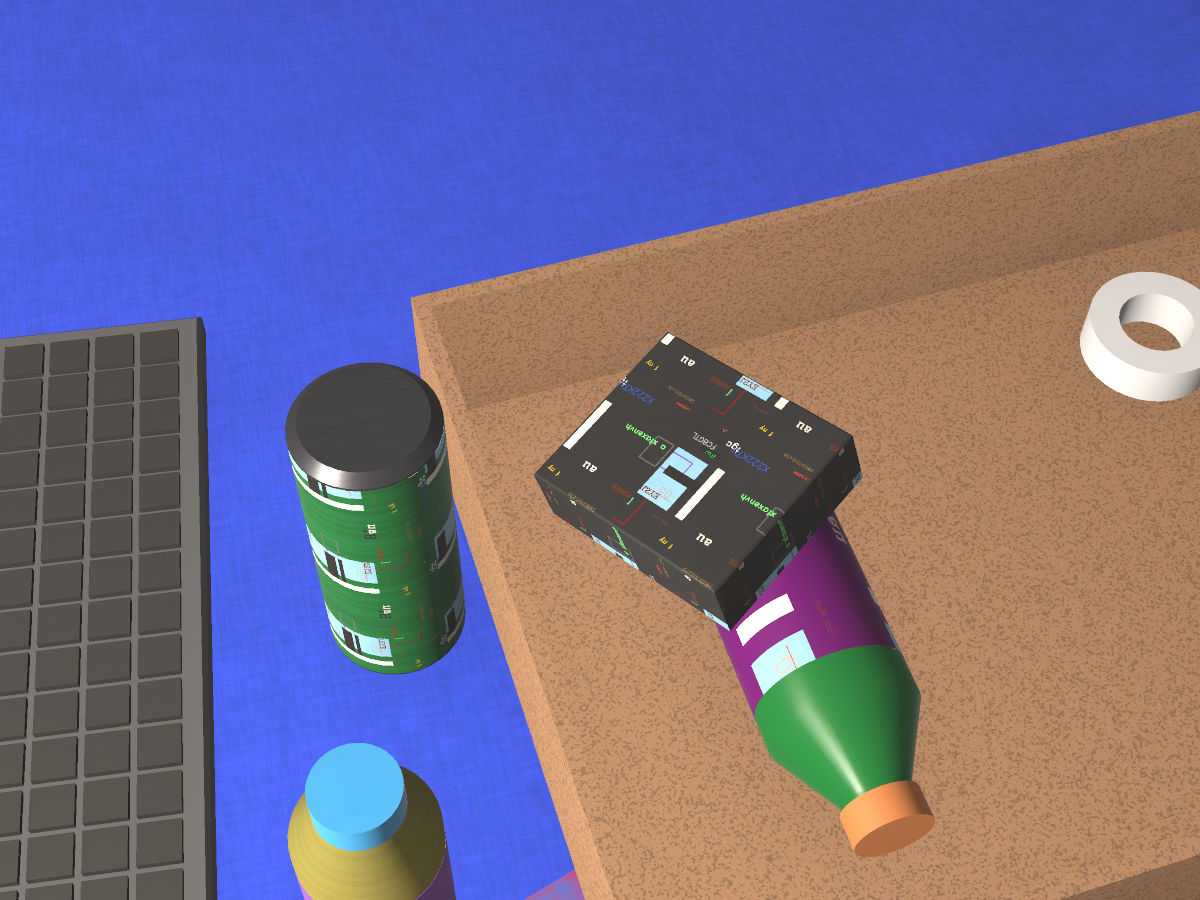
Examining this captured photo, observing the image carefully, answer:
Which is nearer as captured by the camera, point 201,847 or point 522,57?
point 201,847

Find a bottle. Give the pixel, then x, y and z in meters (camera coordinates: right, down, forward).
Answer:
[835, 692], at (0.081, 0.084, 0.607)

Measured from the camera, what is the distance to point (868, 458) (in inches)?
28.95

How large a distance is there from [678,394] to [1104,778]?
21.2 cm

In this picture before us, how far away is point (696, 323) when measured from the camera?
75.1 centimetres

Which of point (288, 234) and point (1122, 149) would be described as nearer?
point (1122, 149)

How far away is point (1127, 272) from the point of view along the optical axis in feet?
2.611

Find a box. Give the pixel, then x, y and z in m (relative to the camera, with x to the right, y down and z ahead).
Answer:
(700, 478), at (0.036, 0.010, 0.628)

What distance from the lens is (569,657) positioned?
680 millimetres

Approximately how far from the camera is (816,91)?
2.859 ft

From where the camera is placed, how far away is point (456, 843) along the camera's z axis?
641 mm

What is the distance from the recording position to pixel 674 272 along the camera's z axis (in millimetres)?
719

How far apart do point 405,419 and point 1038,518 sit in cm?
28.0

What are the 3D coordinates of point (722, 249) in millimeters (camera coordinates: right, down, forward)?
(50, -82, 717)

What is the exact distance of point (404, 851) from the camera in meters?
0.547

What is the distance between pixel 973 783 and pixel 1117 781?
0.053 m

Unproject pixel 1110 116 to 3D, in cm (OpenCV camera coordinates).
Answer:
(25.0, -16.3, 86.2)

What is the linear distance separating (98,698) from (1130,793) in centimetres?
38.3

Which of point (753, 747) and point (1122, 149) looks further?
point (1122, 149)
